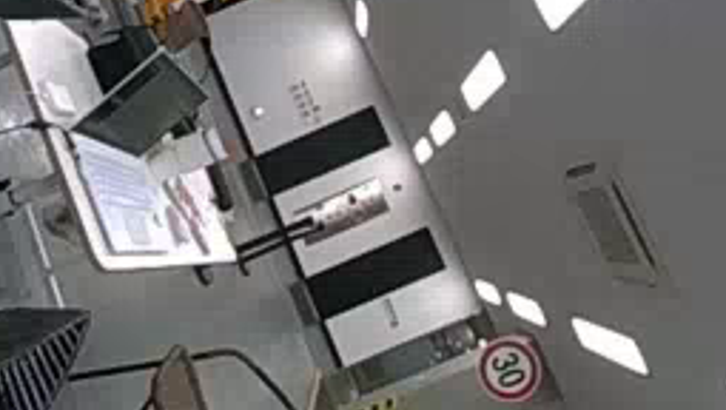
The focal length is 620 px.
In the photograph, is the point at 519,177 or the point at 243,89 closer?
the point at 519,177

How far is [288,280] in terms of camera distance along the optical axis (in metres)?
8.985

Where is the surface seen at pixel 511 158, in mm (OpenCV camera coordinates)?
(1313, -432, 5703)

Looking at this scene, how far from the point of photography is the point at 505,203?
6.471 meters

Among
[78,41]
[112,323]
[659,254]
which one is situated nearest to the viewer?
[78,41]

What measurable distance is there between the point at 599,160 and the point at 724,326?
1142 millimetres

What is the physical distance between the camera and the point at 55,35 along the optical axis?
4.110 feet

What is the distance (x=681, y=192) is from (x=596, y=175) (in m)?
0.718

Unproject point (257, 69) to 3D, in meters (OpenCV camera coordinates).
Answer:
(-1.520, -1.943, 8.665)

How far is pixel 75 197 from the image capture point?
101.5 centimetres

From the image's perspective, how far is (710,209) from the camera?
3.167m

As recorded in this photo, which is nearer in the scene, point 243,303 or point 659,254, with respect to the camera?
point 659,254

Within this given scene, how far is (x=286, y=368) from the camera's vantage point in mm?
6362

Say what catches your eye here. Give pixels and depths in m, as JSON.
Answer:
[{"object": "round sign", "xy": [508, 368], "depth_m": 4.748}, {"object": "open laptop", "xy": [146, 101], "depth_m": 1.212}]

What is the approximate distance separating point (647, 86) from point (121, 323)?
2.796 m

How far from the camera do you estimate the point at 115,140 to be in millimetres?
1252

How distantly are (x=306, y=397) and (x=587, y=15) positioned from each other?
503.2cm

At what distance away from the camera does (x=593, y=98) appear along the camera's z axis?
3766 millimetres
